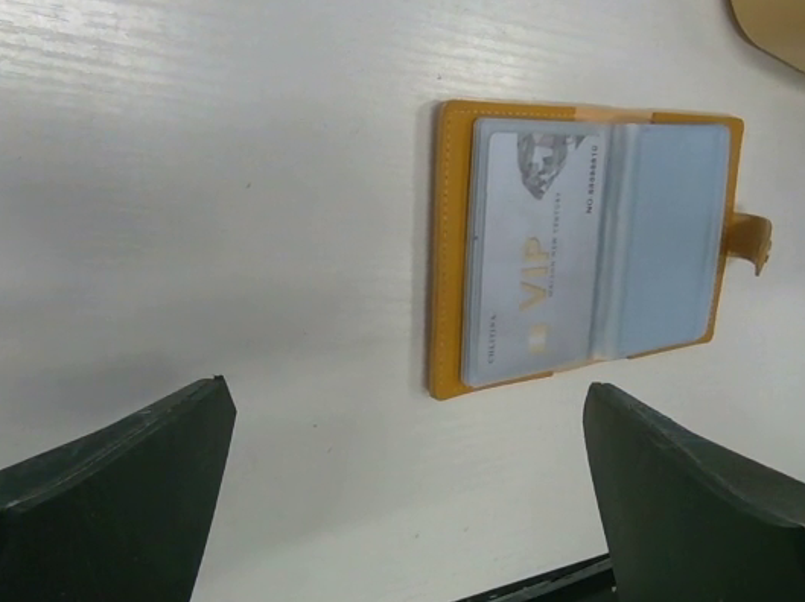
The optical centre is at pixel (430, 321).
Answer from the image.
1. Report the vector from the camera to the silvery card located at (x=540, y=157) as three numbers in cm, with axes x right, y down, z forward.
3.8, -5.7, 22.8
